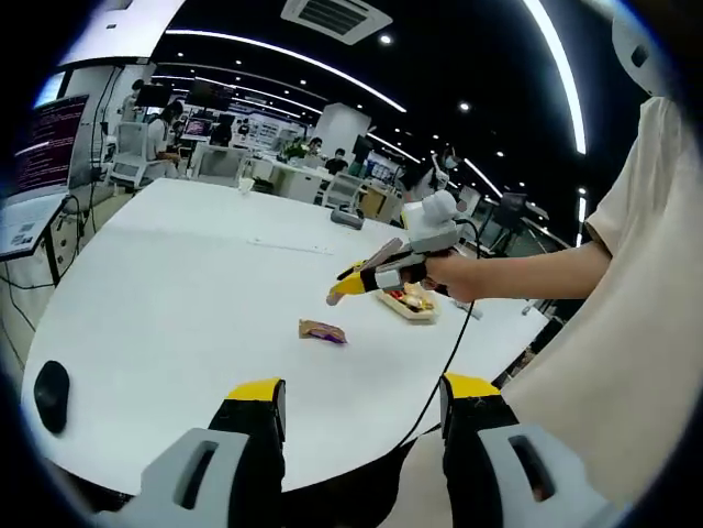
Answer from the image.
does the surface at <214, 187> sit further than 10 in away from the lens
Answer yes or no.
Yes.

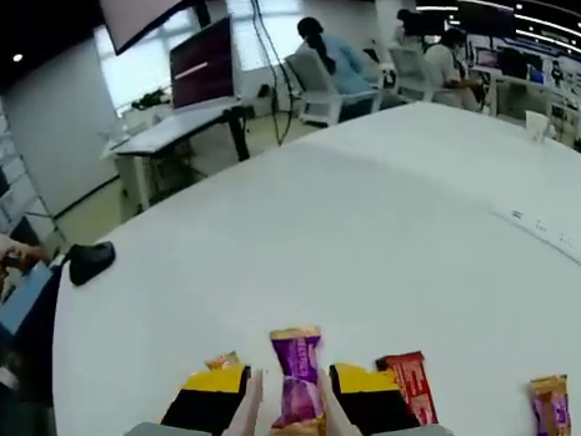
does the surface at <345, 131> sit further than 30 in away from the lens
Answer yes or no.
No.

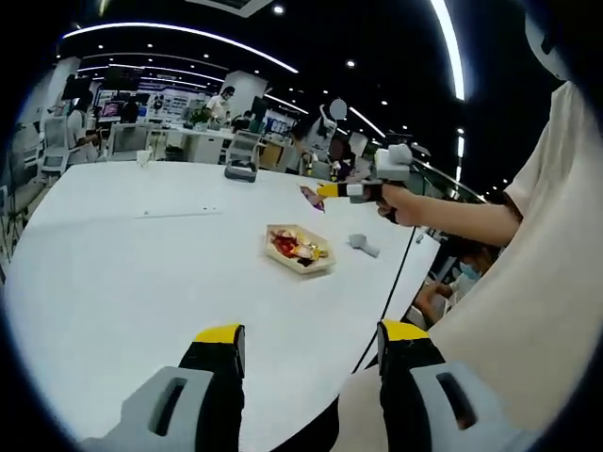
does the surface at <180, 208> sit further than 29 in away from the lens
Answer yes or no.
No.

